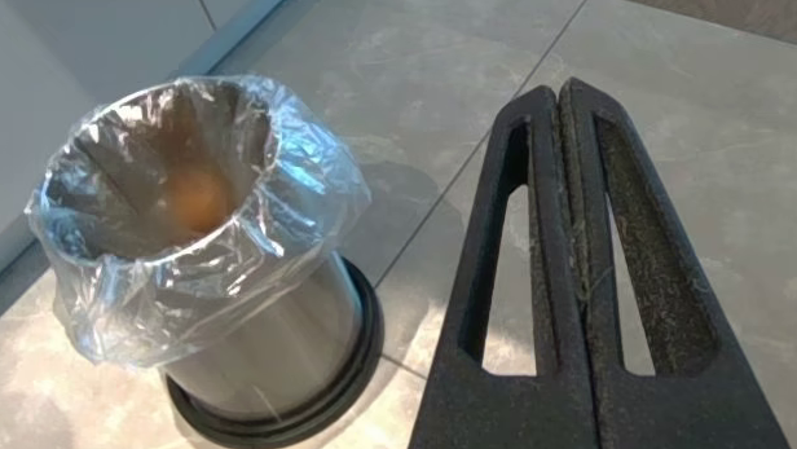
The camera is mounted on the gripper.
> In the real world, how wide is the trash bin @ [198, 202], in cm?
21.4 centimeters
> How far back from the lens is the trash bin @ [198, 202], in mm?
749 millimeters
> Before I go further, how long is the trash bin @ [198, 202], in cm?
35.0 centimeters
